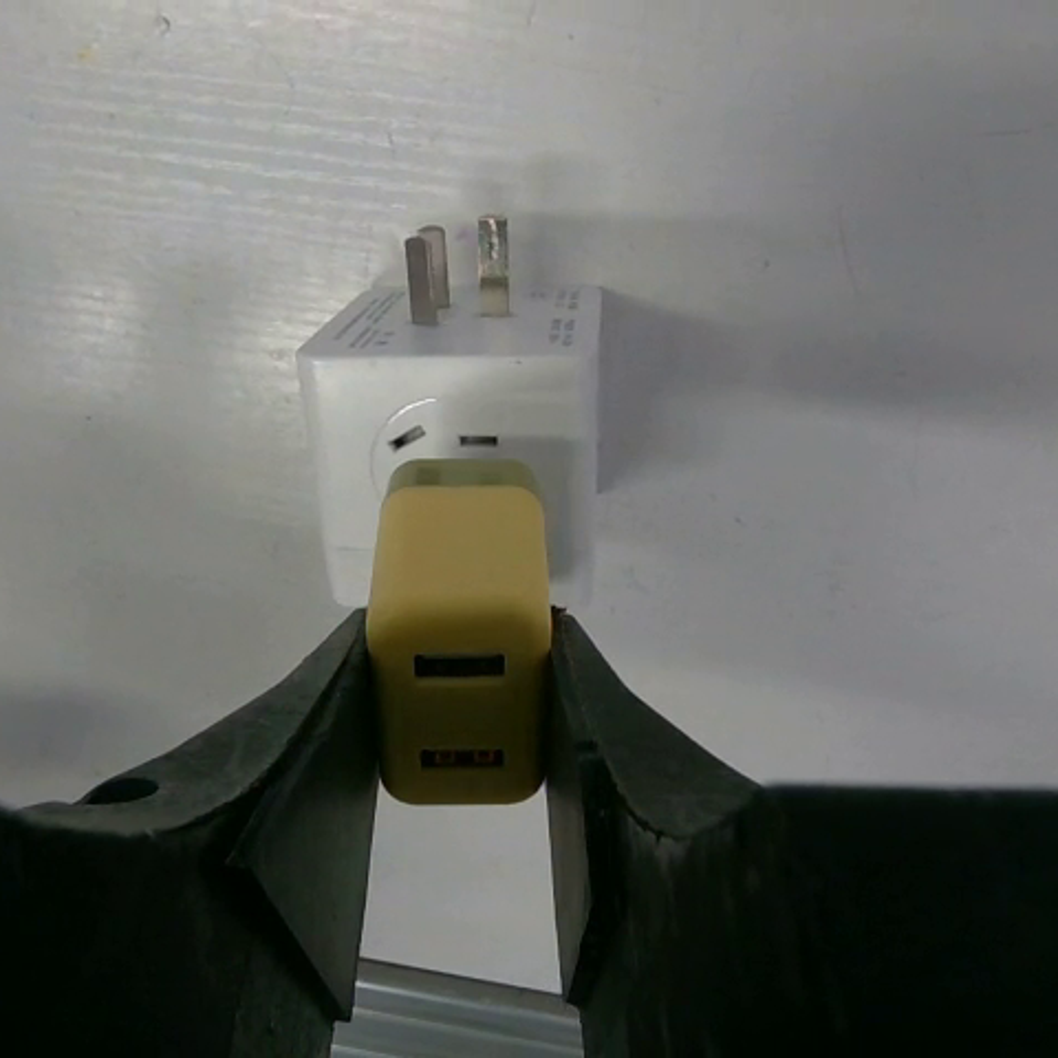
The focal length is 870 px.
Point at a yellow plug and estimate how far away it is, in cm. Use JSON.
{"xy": [461, 640], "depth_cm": 12.4}
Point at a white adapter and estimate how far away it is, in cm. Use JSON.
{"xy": [437, 386], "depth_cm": 16.4}
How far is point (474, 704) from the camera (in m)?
0.101
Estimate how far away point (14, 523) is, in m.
0.265
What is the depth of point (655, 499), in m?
0.235
